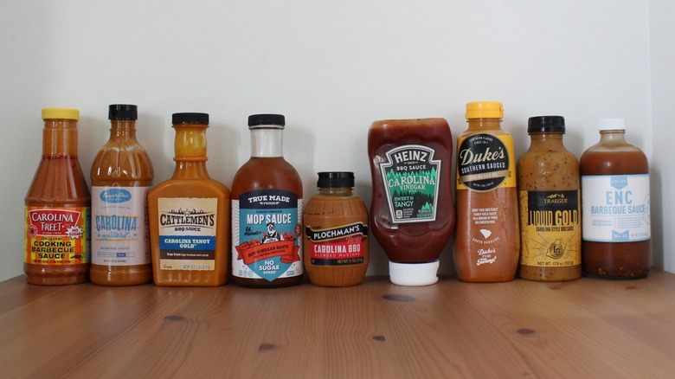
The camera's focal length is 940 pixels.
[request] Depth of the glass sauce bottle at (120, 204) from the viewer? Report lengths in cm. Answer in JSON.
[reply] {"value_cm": 108.9}
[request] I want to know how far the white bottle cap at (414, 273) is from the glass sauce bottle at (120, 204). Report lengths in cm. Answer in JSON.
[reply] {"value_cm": 35.1}
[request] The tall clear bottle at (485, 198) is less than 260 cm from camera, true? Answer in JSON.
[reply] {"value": true}
